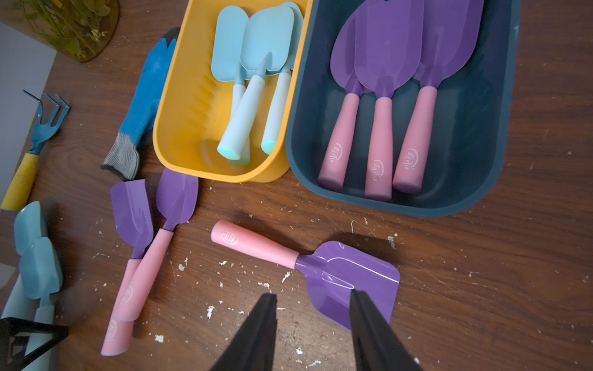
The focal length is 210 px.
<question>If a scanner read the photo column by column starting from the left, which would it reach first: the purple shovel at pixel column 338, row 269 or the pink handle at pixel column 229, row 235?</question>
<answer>The pink handle.</answer>
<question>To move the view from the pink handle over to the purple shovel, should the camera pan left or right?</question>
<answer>Right.</answer>
